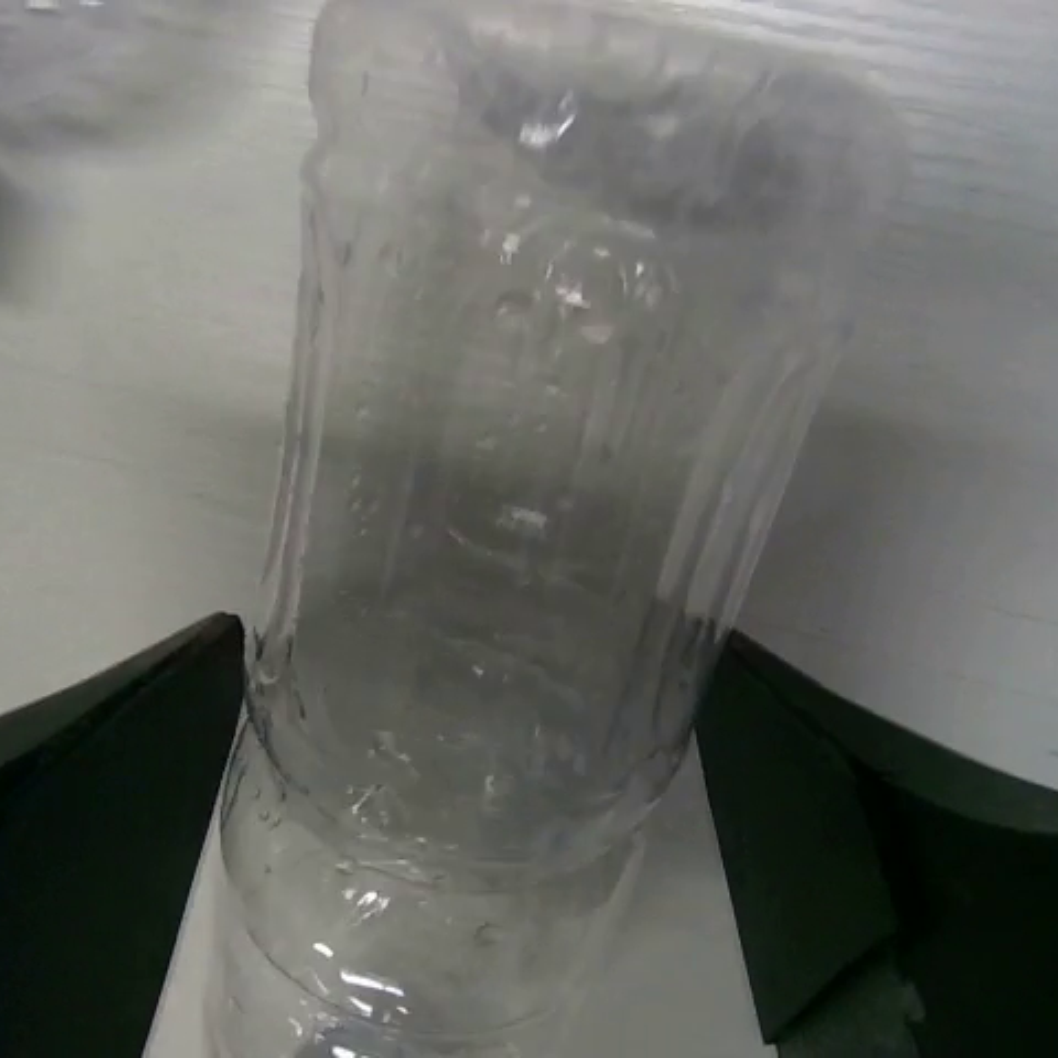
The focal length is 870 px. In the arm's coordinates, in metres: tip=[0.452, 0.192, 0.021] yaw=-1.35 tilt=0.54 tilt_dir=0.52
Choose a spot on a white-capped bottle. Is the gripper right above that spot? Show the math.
White-capped bottle: pixel (525, 554)
Spot straight below the gripper: (468, 635)
Gap right in the image ≈ 0.010 m
Gap up in the image ≈ 0.015 m
Image right, in the arm's axes = (cos(yaw), sin(yaw)) = (cos(-1.35), sin(-1.35)) = (0.219, -0.976)
Image up, in the arm's axes = (-sin(yaw), cos(yaw)) = (0.976, 0.219)
Move = gap right × image right + gap up × image up = 0.010 × (0.219, -0.976) + 0.015 × (0.976, 0.219) = (0.017, -0.006) m
Goal = tip + move = (0.452, 0.192) + (0.017, -0.006) = (0.469, 0.186) m
Distance to move = √(0.017² + (-0.006)²) = 0.018 m
Lined up (within 0.02 m)? 0.018 < 0.02, so yes
